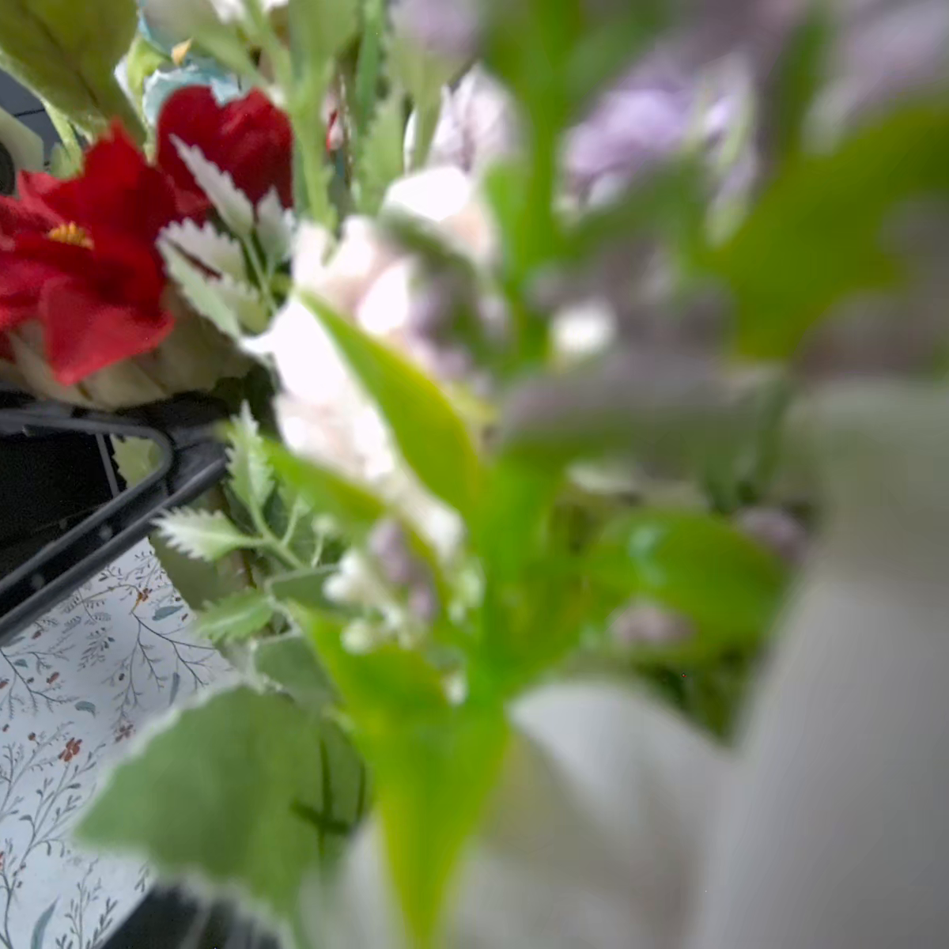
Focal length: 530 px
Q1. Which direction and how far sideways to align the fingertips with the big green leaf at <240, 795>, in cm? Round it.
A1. Should be 2 cm left.

